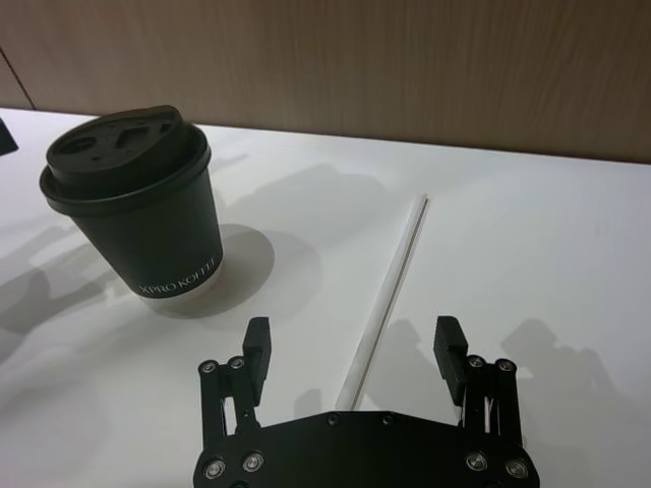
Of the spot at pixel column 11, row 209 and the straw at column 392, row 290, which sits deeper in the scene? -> The spot at pixel column 11, row 209.
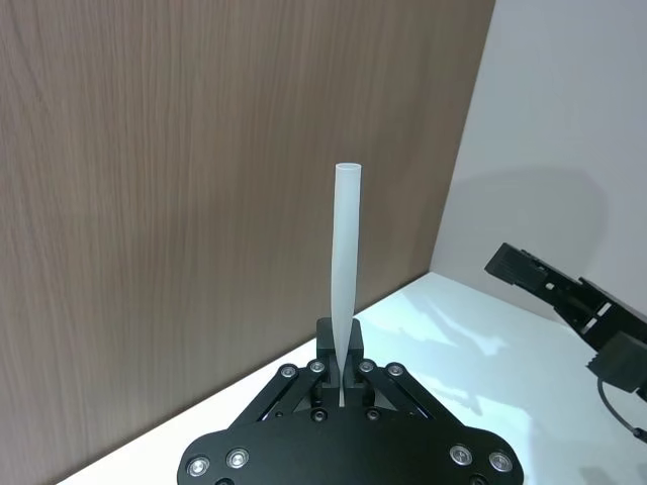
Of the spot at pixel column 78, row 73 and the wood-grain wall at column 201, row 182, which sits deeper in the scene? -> The wood-grain wall at column 201, row 182.
